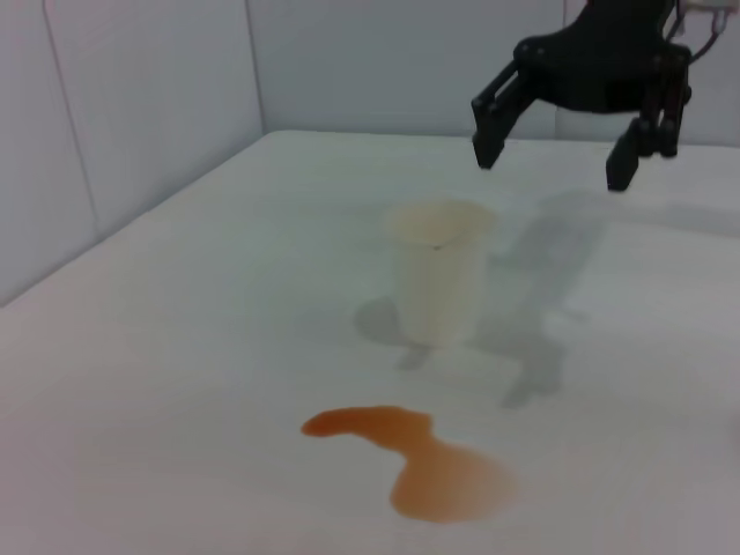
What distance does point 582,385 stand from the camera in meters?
0.421

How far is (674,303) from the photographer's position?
50.5 cm

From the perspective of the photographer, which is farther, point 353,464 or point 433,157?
point 433,157

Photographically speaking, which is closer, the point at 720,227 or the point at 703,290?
the point at 703,290

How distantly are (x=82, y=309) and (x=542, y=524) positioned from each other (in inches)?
14.15

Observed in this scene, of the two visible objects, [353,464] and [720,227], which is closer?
[353,464]

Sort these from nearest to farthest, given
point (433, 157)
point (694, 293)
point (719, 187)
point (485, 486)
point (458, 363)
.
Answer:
point (485, 486) < point (458, 363) < point (694, 293) < point (719, 187) < point (433, 157)

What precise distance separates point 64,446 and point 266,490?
0.120m

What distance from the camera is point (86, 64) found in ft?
1.994

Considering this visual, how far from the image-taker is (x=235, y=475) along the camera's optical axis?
0.360 metres

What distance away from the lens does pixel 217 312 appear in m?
0.510

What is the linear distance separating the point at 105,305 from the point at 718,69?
26.76 inches

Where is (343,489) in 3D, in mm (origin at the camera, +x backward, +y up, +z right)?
(-349, -104, -9)

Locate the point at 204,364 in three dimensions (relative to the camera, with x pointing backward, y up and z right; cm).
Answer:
(-45.1, -5.4, -10.1)

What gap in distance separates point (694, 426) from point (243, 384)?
25.7 centimetres

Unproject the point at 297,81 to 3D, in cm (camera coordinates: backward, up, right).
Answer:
(-90.7, 25.6, -8.3)

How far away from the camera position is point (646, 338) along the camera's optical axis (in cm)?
46.6

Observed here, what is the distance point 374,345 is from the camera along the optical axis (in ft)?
1.529

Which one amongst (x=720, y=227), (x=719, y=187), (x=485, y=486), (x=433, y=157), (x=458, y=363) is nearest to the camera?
(x=485, y=486)

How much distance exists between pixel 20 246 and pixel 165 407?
232 mm

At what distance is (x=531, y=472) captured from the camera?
357 millimetres

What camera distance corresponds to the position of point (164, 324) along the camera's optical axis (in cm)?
49.9

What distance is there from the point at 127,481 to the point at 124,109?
1.358 ft
